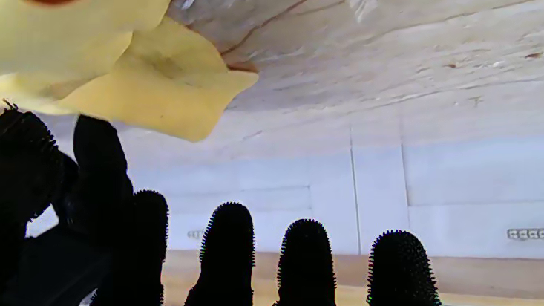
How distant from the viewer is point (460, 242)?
1.372 ft

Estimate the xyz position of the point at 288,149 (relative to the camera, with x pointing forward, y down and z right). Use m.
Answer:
(0.436, -0.004, 0.015)

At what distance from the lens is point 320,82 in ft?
0.57

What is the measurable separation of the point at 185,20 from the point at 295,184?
0.40 meters

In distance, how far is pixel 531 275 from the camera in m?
0.39

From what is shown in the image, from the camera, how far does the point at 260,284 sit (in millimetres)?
495

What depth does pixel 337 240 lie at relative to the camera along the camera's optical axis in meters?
0.46

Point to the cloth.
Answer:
(30, 52)

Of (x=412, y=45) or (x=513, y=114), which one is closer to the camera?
(x=412, y=45)

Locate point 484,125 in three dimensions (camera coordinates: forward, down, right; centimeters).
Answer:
(32.5, -2.0, 15.1)

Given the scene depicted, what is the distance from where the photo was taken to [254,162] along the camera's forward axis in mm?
509

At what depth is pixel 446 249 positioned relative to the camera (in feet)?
1.38

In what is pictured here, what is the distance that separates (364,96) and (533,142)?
0.893 feet

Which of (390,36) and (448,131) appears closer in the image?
(390,36)

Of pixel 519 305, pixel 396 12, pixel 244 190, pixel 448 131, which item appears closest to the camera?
pixel 396 12

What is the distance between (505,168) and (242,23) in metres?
0.38

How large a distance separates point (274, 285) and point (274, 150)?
0.17 meters

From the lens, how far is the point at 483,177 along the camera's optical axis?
41.8 cm
